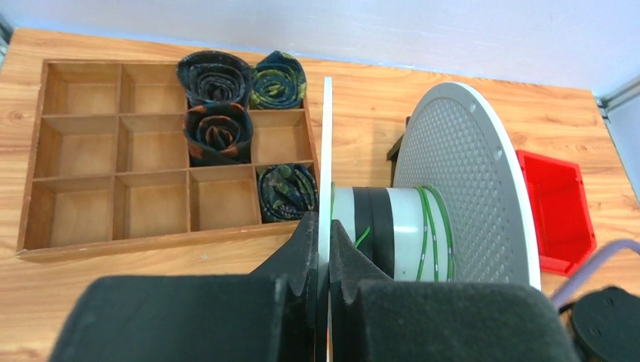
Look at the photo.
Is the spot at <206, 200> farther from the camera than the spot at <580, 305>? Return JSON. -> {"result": true}
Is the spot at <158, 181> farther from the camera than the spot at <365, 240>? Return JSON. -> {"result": true}
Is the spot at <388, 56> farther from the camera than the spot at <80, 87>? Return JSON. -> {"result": true}
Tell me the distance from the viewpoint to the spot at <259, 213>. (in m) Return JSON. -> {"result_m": 0.418}
